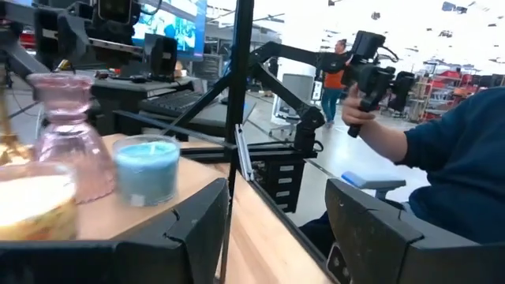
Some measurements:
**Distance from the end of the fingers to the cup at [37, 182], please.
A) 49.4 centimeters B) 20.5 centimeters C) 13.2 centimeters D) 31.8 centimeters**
C)

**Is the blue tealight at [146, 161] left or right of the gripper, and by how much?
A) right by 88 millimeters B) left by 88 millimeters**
B)

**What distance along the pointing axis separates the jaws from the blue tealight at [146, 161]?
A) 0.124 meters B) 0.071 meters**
B)

